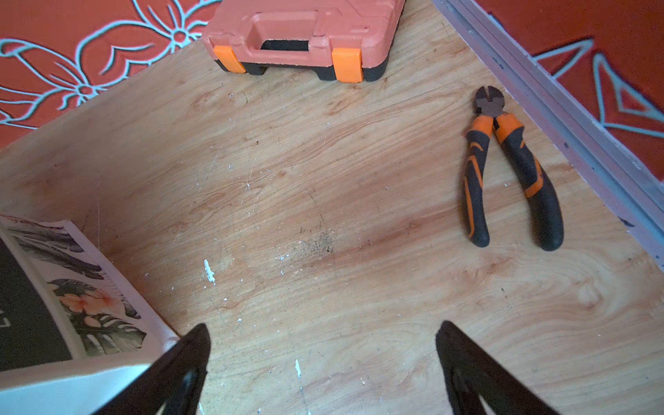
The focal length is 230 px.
[INFO] vertical aim offset for the orange tool case @ (298, 33), gripper frame: Up 0.138 m.
[INFO] gripper approach offset of the orange tool case @ (298, 33): 0.311 m.
[INFO] the bag @ (89, 305) distance from fingertips: 0.269 m.
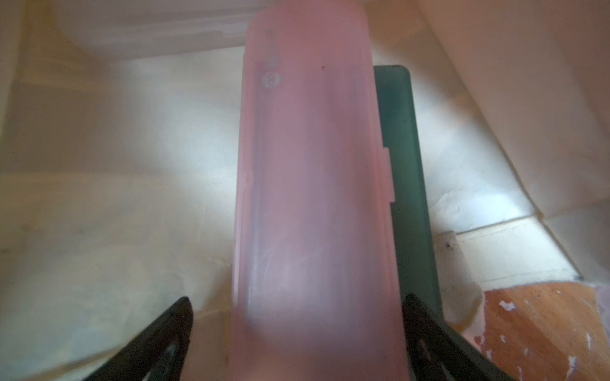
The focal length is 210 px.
[INFO] vertical aim offset for the dark green flat case @ (403, 149), gripper frame: Up 0.051 m.
[INFO] gripper approach offset of the translucent pink pencil case @ (307, 164): 0.036 m.
